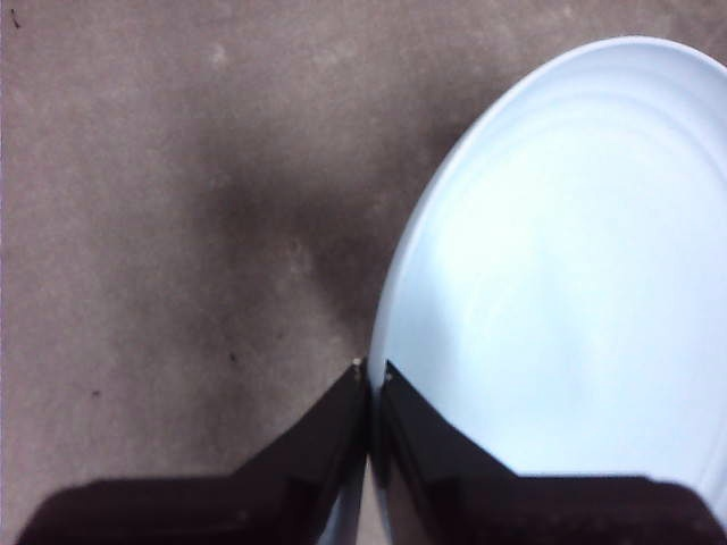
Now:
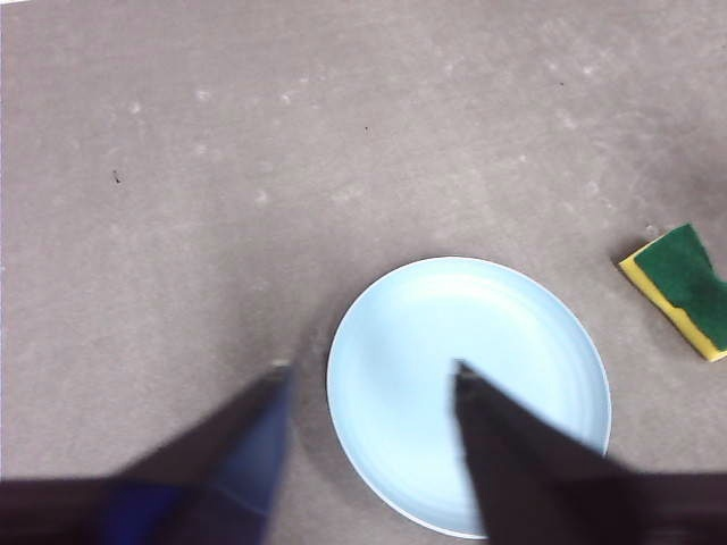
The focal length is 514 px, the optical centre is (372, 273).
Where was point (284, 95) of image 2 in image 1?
out of view
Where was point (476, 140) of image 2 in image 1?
out of view
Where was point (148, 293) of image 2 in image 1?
[68, 187]
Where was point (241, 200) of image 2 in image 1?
[190, 58]
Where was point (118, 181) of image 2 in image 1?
[18, 25]
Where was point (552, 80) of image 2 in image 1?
out of view
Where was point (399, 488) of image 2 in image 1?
hidden
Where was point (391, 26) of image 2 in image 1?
out of view
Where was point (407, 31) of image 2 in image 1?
out of view
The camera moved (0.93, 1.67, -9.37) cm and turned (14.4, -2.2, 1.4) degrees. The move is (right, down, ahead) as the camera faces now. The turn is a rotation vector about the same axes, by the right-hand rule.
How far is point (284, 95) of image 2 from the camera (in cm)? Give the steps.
Same point in image 1: out of view, so can't triangulate
Depth ≈ 53.5 cm
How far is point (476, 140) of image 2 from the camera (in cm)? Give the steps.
Same point in image 1: out of view, so can't triangulate
Depth ≈ 51.9 cm
